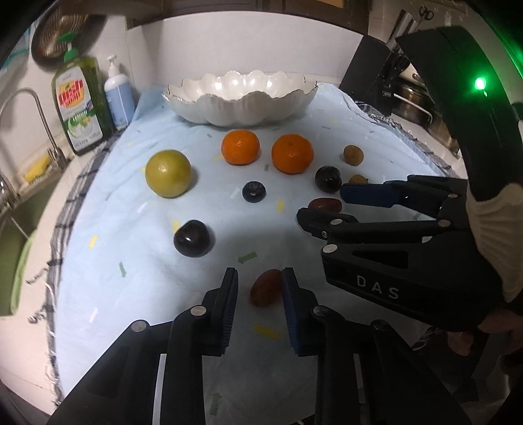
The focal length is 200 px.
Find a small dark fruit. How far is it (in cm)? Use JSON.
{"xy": [193, 236], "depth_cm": 13.9}
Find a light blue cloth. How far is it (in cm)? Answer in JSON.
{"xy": [262, 382], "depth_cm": 8.8}
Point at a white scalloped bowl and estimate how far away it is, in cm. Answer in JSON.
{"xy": [213, 105], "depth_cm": 22.9}
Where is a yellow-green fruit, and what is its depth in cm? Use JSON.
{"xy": [167, 171], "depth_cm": 16.7}
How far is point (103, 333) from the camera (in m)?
0.097
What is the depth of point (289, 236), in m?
0.162
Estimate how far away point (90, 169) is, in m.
0.235
